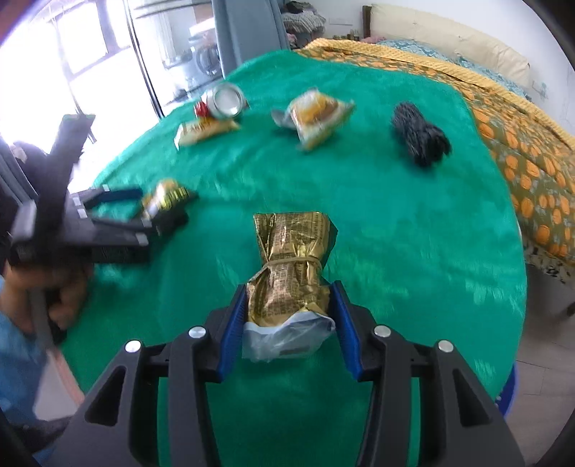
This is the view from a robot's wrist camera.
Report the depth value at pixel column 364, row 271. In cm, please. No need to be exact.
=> 14
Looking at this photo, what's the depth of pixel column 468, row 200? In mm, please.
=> 166
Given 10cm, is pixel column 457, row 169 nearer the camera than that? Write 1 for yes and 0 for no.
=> 0
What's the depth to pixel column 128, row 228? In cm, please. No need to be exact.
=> 13
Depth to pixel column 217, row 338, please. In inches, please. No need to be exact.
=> 3
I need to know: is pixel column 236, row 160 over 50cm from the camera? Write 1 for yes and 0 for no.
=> 0
